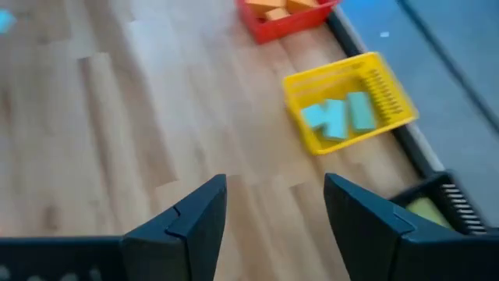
<question>I need the approach-axis distance from the fingertips to the black bin at x=437, y=204.</question>
<answer>7.6 inches</answer>
